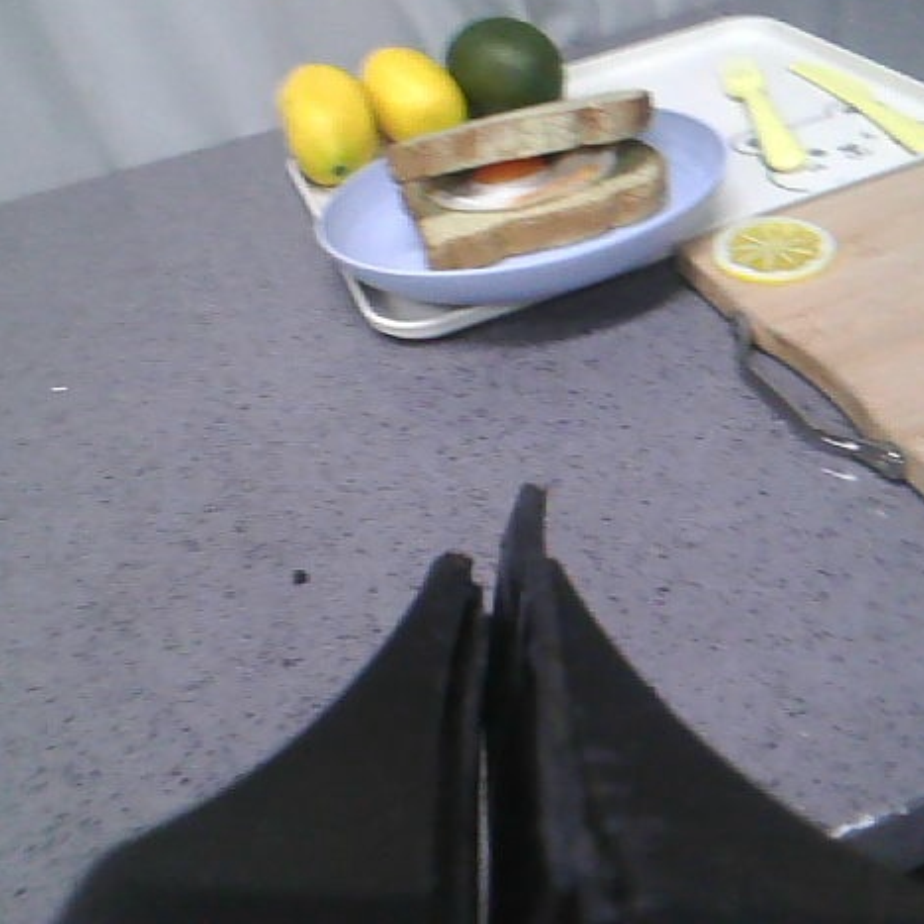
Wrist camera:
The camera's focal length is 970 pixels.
Measured against the brown-crusted bread slice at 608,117, the plate at 367,226 falls to the left in the image.
In the image, the plate at 367,226 is, relative to the sandwich, on the left.
